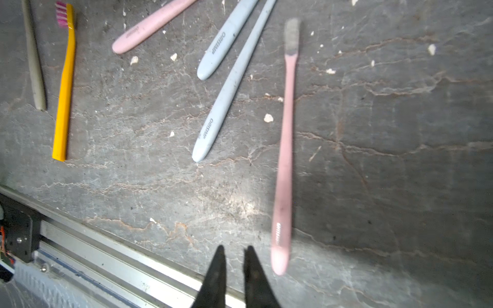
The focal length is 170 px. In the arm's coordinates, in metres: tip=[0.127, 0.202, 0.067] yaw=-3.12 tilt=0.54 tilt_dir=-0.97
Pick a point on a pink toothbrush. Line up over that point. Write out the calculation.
Pink toothbrush: at (281, 217)
Spot straight below the gripper: (238, 252)
Offset right in the image ≈ 0.018 m
Offset up in the image ≈ 0.001 m
Image right, in the arm's axes = (cos(yaw), sin(yaw)) = (cos(-3.12), sin(-3.12)) = (-1.000, -0.022)
Image up, in the arm's axes = (-sin(yaw), cos(yaw)) = (0.022, -1.000)
Move = offset right × image right + offset up × image up = 0.018 × (-1.000, -0.022) + 0.001 × (0.022, -1.000) = (-0.018, -0.001) m
New position = tip + move = (0.127, 0.202) + (-0.018, -0.001) = (0.109, 0.201) m
Distance to move = √((-0.018)² + (-0.001)²) = 0.018 m
Lined up already (within 0.02 m)? 0.018 < 0.02, so yes
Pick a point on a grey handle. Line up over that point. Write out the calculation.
Grey handle: at (33, 59)
Spot straight below the gripper: (238, 252)
Offset right in the image ≈ -0.310 m
Offset up in the image ≈ 0.168 m
Image right, in the arm's axes = (cos(yaw), sin(yaw)) = (cos(-3.12), sin(-3.12)) = (-1.000, -0.022)
Image up, in the arm's axes = (-sin(yaw), cos(yaw)) = (0.022, -1.000)
Move = offset right × image right + offset up × image up = -0.310 × (-1.000, -0.022) + 0.168 × (0.022, -1.000) = (0.314, -0.161) m
New position = tip + move = (0.127, 0.202) + (0.314, -0.161) = (0.441, 0.041) m
Distance to move = √(0.314² + (-0.161)²) = 0.353 m
Lined up already (within 0.02 m)? 0.353 ≥ 0.02, so no
